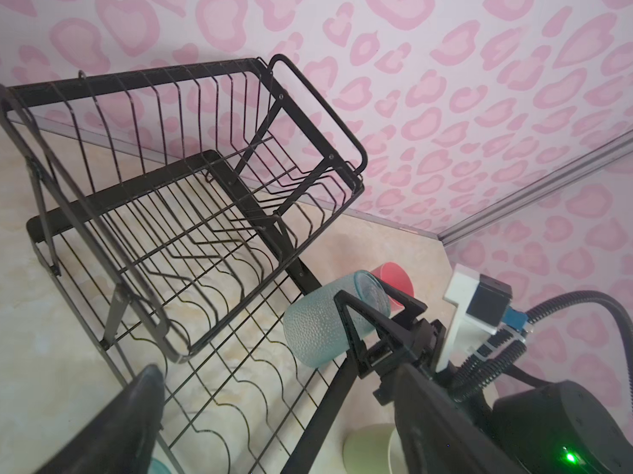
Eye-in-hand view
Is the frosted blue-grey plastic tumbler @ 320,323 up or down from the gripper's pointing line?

down

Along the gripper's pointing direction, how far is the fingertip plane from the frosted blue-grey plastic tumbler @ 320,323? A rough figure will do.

approximately 0.19 m

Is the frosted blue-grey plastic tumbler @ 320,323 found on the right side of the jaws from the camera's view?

yes

